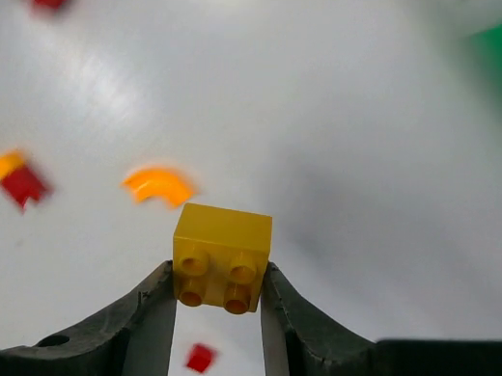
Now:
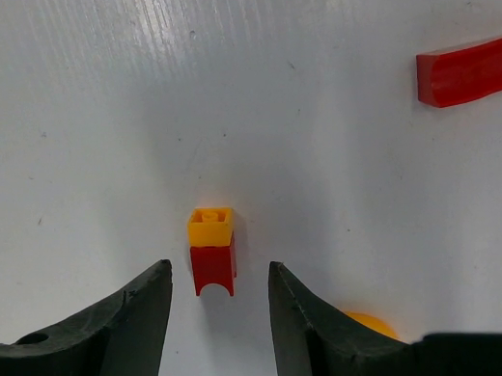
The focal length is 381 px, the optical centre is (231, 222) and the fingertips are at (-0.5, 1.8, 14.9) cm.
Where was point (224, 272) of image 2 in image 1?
[31, 184]
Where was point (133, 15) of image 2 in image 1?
out of view
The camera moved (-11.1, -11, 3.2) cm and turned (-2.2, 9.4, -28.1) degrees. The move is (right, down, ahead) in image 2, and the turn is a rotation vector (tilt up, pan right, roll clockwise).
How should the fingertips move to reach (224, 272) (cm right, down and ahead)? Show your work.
Same point in image 1: (31, 184)
Lens distortion: small
Without the rotation = (31, 184) rotated by (2.2, -9.4, 28.1) degrees = (-5, 49)
Disparity in x = -5 − 224 = -229 px
Pixels from centre = -5 − 231 = -236 px
Depth = (focal length × move right − pixels from centre × move ahead) / disparity = (381 × (-11.1) − (-236) × 3.2) / (-229) = (-4229.1 − (-755.2)) / (-229) = -3473.9 / (-229) = 15.2 cm
Right of the camera = (x − centre x) × depth / focal length = (224 − 231) × 15.2 / 381 = -0.3 cm
Down from the camera = (y − centre y) × depth / focal length = (272 − 222) × 15.2 / 381 = 2.0 cm
From the fingertips = (right, down, depth) − fingertips = (-0.3, 2.0, 15.2) − (-0.5, 1.8, 14.9) = (0.2, 0.2, 0.3) cm
Would the fingertips close on that exact spot? yes
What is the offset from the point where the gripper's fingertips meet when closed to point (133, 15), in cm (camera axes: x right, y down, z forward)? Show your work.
Same point in image 1: out of view, so can't triangulate
Depth ≈ 13.1 cm
Right of the camera = (x − centre x) × depth / focal length = (133 − 231) × 13.1 / 381 = -3.4 cm
Down from the camera = (y − centre y) × depth / focal length = (15 − 222) × 13.1 / 381 = -7.1 cm
From the fingertips = (right, down, depth) − fingertips = (-3.4, -7.1, 13.1) − (-0.5, 1.8, 14.9) = (-2.9, -8.9, -1.8) cm
Would the fingertips close on that exact spot? no
